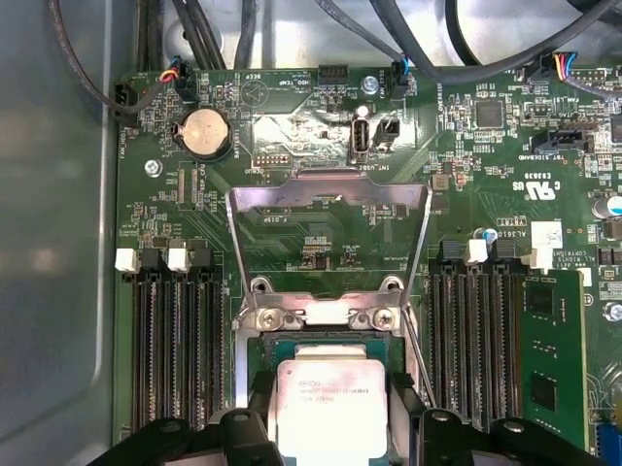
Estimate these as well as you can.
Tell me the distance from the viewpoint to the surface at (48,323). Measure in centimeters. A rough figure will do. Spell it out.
Thirteen centimetres
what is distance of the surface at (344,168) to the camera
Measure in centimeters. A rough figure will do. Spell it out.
Sixteen centimetres
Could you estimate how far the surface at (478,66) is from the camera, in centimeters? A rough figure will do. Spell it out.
Sixteen centimetres
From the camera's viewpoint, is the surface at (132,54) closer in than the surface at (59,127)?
No
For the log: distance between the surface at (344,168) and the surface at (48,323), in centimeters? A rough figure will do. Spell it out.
Twelve centimetres
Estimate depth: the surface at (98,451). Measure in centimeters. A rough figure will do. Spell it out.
Fifteen centimetres
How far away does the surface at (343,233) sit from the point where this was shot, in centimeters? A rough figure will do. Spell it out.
Sixteen centimetres
